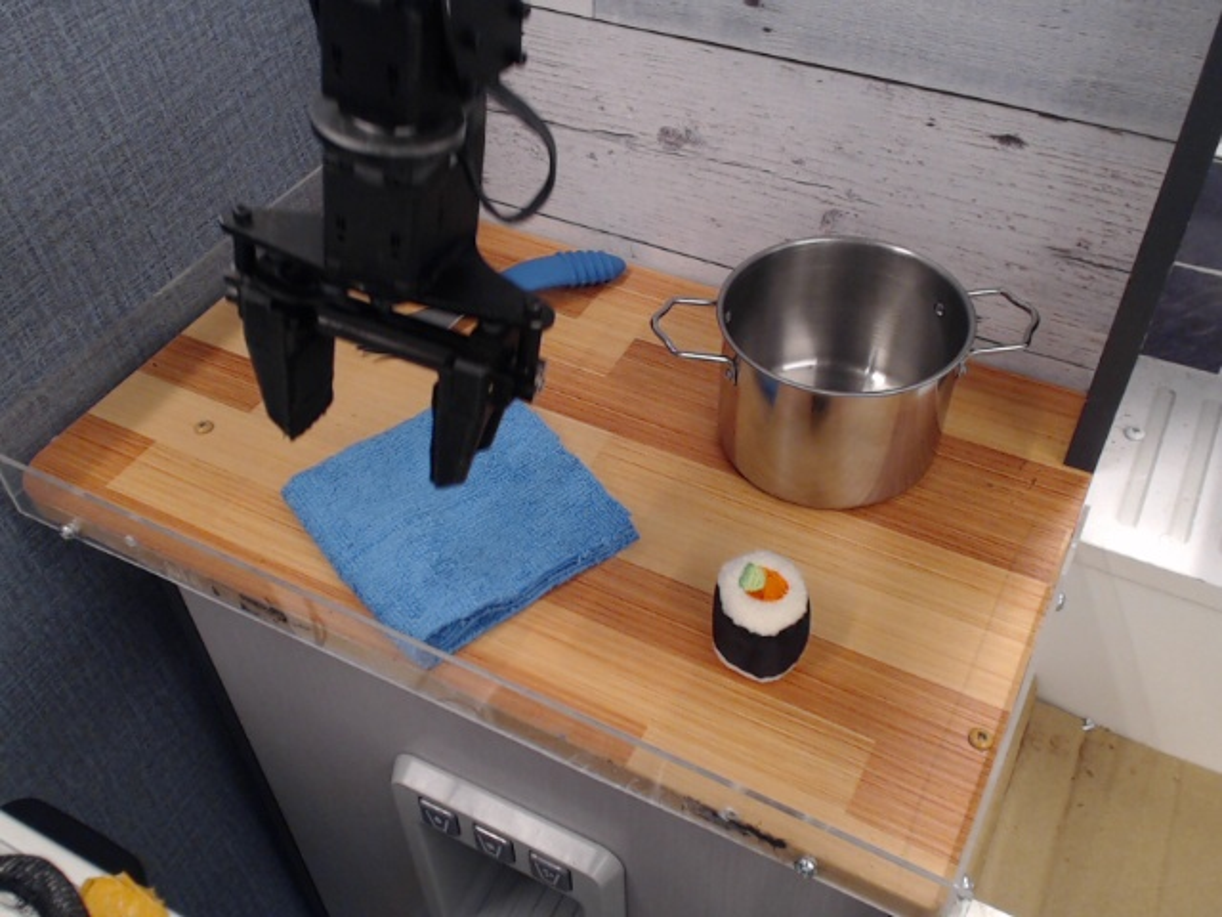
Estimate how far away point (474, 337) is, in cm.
32.8
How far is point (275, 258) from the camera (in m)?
0.344
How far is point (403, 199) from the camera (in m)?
0.303
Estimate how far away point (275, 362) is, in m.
0.347
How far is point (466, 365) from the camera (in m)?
0.325
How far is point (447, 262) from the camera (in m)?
0.336
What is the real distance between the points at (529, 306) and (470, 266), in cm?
2.5
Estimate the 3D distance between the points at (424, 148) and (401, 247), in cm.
3.1
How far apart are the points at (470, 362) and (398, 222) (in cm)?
4.3
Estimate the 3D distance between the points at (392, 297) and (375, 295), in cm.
0.5
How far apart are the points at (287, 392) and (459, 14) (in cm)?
13.4
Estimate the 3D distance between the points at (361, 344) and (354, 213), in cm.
4.7
